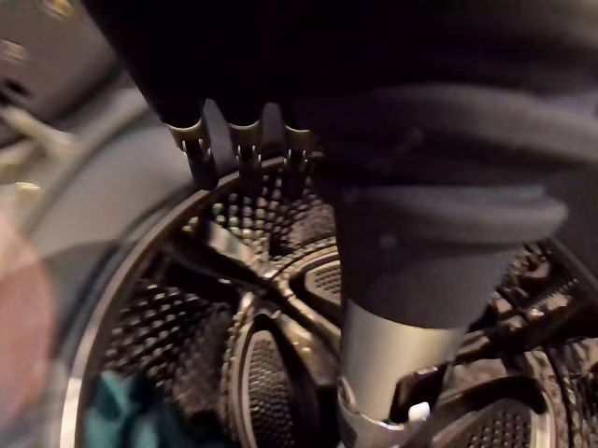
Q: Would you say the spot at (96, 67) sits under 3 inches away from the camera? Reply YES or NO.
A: NO
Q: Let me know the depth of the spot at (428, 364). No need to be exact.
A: The image puts the spot at (428, 364) at a depth of 4 inches.
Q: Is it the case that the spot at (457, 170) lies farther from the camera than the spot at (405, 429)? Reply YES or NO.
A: NO
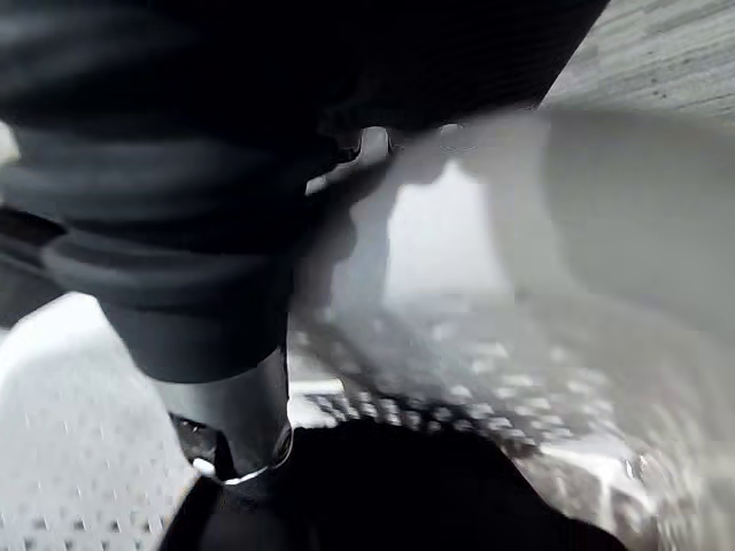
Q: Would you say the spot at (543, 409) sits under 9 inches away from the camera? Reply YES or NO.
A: YES
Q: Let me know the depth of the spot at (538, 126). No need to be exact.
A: The image puts the spot at (538, 126) at a depth of 3 inches.
